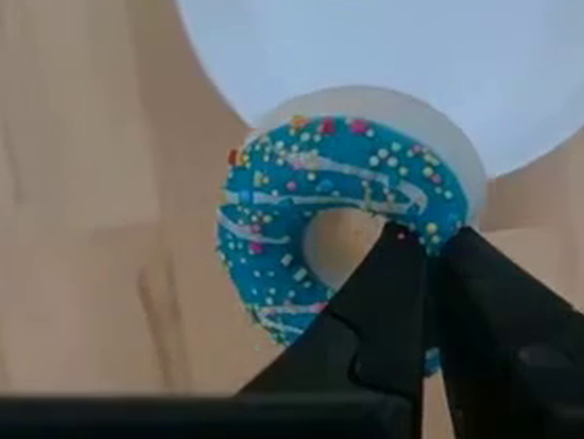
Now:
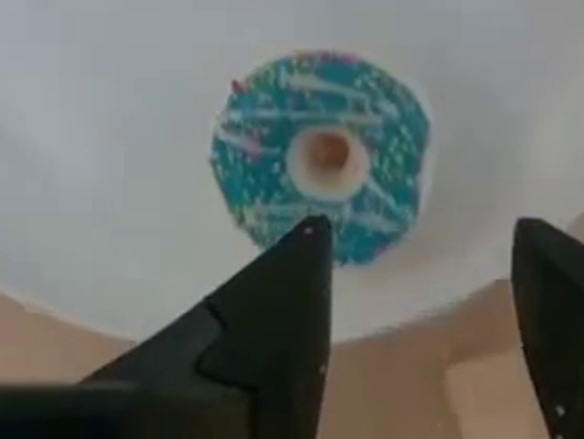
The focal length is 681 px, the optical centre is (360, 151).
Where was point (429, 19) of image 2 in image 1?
[500, 33]
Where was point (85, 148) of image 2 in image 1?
[309, 63]
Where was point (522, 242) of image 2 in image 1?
on the gripper
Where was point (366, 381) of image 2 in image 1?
hidden
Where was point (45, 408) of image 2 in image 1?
on the gripper
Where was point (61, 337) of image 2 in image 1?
hidden
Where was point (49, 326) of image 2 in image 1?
hidden
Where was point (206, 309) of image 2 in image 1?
on the gripper
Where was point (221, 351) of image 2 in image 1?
on the gripper
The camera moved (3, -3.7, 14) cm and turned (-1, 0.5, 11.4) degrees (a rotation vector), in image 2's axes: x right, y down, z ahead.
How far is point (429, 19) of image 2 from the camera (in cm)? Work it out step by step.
Same point in image 1: (500, 33)
Lens distortion: small
With the camera's turn undone = (500, 33) rotated by (1, -0.5, -11.4) degrees = (467, -4)
Parallax in x = 467 - 429 = 38 px
Pixels from centre = 467 - 360 = 107 px
Depth = (focal length * move right - pixels from centre * move ahead) / parallax = (681 * 3 - 107 * 14) / 38 = (2043 - 1498) / 38 = 545 / 38 = 14.3 cm
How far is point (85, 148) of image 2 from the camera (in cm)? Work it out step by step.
Same point in image 1: (309, 63)
Lens distortion: small
With the camera's turn undone = (309, 63) rotated by (1, -0.5, -11.4) degrees = (285, 63)
Parallax in x = 285 - 85 = 200 px
Pixels from centre = 285 - 360 = -75 px
Depth = (focal length * move right - pixels from centre * move ahead) / parallax = (681 * 3 - (-75) * 14) / 200 = (2043 - (-1050)) / 200 = 3093 / 200 = 15.5 cm
